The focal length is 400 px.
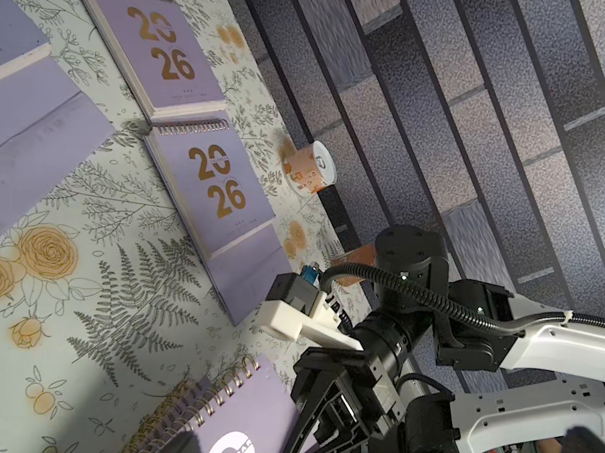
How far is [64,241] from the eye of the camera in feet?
1.15

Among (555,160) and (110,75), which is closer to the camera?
(110,75)

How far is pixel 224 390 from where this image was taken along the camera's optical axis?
301 millimetres

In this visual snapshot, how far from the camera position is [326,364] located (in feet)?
1.15

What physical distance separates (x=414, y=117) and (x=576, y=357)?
19.22 inches

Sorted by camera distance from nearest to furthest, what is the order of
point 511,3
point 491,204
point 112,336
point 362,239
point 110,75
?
point 112,336 → point 110,75 → point 511,3 → point 491,204 → point 362,239

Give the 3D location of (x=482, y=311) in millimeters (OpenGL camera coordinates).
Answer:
(184, -81, -380)

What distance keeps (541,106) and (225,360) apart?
62.9cm

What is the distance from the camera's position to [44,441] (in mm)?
292

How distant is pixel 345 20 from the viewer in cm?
73.7

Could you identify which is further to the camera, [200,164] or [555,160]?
[555,160]

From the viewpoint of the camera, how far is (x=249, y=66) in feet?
2.37

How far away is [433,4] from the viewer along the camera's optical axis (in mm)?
668

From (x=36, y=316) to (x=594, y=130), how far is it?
778mm

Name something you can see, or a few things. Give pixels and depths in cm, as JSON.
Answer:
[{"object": "small cup", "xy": [313, 169], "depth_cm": 66.7}]

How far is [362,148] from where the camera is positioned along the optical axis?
78.4cm

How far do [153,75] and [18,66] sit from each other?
0.14 m

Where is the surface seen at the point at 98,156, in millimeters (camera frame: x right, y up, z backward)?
(-179, 60, -404)
